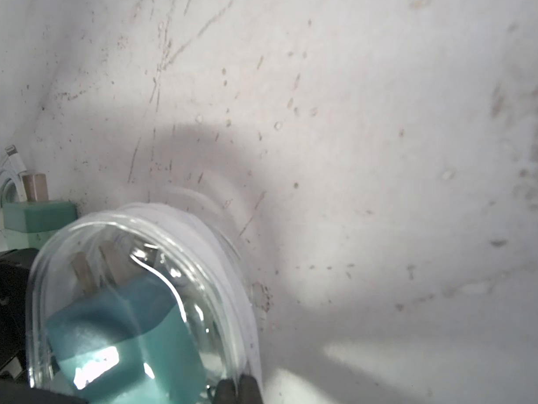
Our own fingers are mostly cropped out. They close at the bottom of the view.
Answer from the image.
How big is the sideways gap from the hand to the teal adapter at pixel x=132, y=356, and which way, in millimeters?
Left by 32 millimeters
